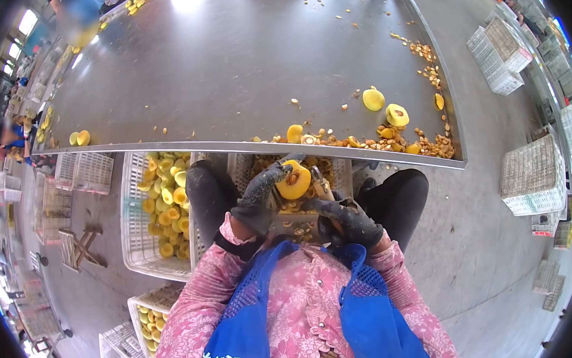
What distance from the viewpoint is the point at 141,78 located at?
51.9 centimetres

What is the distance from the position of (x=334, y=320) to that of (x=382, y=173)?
2.450ft

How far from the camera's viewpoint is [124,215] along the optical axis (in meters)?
0.60

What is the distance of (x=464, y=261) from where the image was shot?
731 mm

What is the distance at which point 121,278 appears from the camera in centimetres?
83.2

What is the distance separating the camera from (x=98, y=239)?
0.85 metres

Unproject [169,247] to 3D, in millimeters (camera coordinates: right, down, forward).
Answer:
(-497, 292, 742)

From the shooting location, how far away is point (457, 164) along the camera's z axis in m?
0.39

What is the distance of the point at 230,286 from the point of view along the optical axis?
1.027 feet

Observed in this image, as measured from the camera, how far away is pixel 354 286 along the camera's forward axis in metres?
0.25

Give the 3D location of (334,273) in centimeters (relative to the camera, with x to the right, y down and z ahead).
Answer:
(7.5, 14.7, 29.0)

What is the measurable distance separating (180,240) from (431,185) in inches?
45.92

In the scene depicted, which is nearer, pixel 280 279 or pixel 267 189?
pixel 280 279

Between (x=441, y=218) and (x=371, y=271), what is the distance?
81.6 cm

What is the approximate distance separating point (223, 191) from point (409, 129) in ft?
1.59

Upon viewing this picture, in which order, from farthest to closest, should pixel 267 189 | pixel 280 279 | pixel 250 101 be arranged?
pixel 250 101
pixel 267 189
pixel 280 279

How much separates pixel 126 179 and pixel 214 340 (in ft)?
2.40

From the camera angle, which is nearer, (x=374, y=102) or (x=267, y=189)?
(x=267, y=189)

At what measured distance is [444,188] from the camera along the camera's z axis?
2.609 ft

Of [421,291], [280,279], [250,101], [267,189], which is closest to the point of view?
[280,279]

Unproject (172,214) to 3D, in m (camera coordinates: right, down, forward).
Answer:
(-0.444, 0.138, 0.704)

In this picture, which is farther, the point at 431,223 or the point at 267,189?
the point at 431,223

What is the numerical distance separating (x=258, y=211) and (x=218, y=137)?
24.8cm
